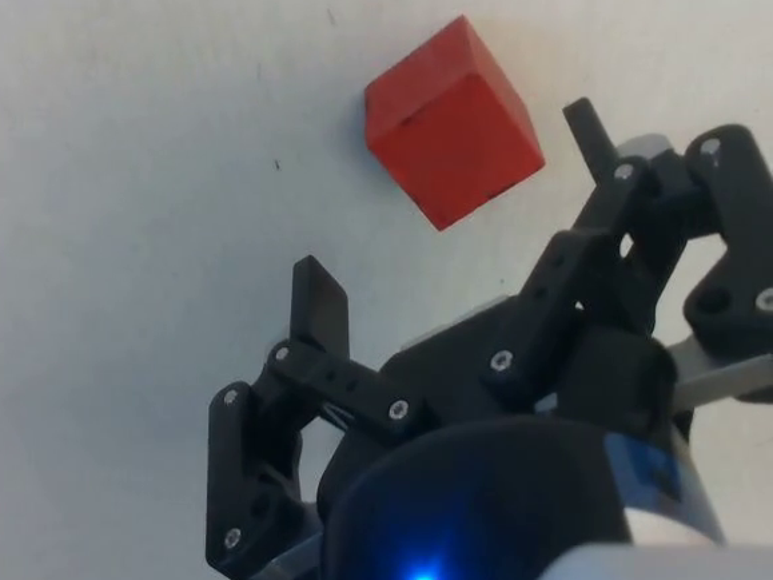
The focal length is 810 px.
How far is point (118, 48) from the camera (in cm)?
33.2
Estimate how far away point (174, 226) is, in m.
0.39
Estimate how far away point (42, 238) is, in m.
0.39
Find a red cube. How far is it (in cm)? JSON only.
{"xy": [453, 123], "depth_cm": 29.4}
